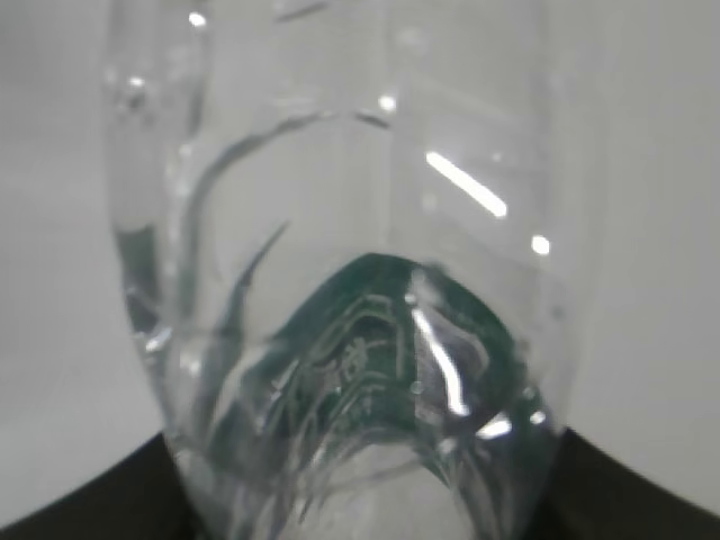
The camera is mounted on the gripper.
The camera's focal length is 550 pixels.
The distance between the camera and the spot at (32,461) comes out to 24.6 cm.
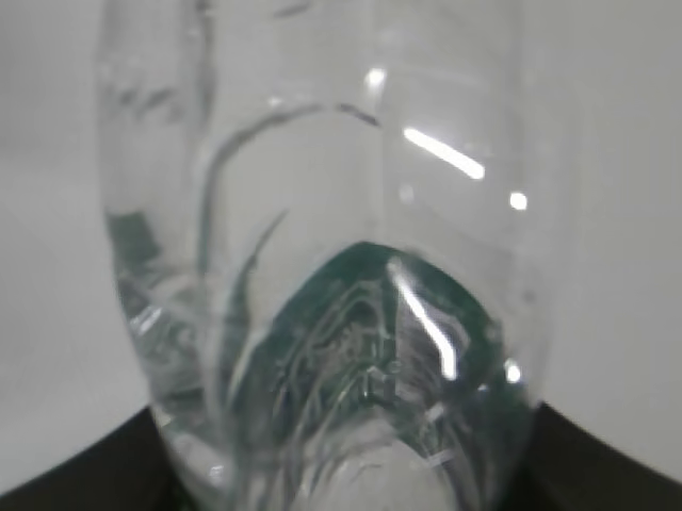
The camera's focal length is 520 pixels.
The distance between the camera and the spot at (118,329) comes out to 28.6 cm.
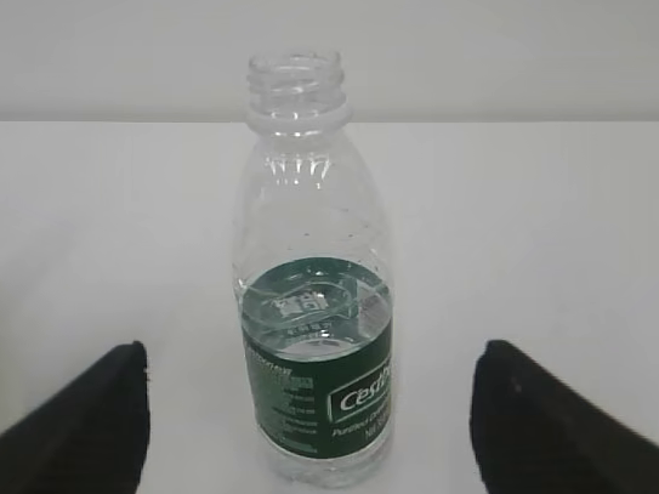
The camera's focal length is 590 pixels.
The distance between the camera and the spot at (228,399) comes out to 29.2 cm.
